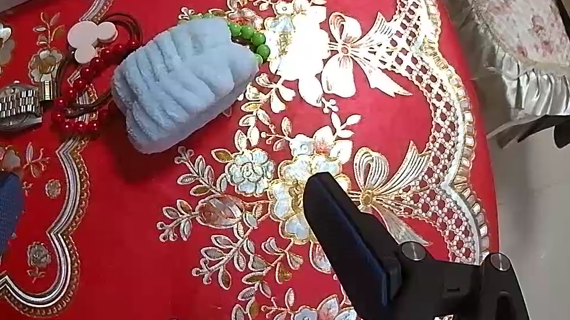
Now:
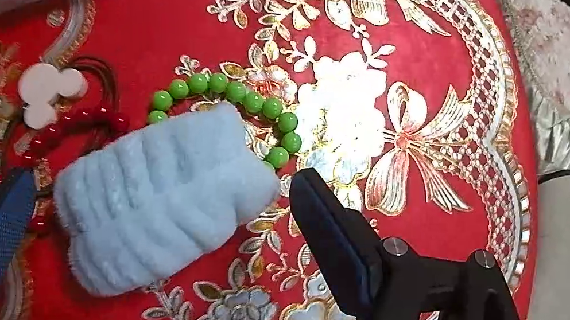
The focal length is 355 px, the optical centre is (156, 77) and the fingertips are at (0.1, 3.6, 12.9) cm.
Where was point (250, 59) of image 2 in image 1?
[228, 6]
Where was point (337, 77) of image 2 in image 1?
[290, 12]
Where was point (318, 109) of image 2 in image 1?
[279, 32]
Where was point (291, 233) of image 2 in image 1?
[273, 110]
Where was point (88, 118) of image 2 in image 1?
[122, 49]
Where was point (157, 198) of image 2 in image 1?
[184, 64]
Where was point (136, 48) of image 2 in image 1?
[149, 5]
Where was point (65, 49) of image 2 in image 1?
[97, 11]
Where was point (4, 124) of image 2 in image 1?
[56, 67]
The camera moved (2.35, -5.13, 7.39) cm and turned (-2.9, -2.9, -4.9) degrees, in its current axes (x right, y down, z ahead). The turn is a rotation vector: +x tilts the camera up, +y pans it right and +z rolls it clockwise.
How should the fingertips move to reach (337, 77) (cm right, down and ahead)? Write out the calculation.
Same point in image 1: (290, 12)
Lens distortion: too large to triangulate
Depth by eye: about 16.2 cm
Right of the camera: about 9.1 cm
Down from the camera: about 0.0 cm
From the fingertips = (right, down, depth) - fingertips = (9.1, 0.0, 16.2) - (0.1, 3.6, 12.9) = (9.0, -3.6, 3.3) cm
Is that point where the fingertips would close? no
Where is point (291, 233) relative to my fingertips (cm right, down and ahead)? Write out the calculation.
Same point in image 1: (273, 110)
Lens distortion: too large to triangulate
Depth by eye: about 13.5 cm
Right of the camera: about 5.8 cm
Down from the camera: about 6.7 cm
From the fingertips = (right, down, depth) - fingertips = (5.8, 6.7, 13.5) - (0.1, 3.6, 12.9) = (5.7, 3.1, 0.6) cm
Is that point where the fingertips would close? no
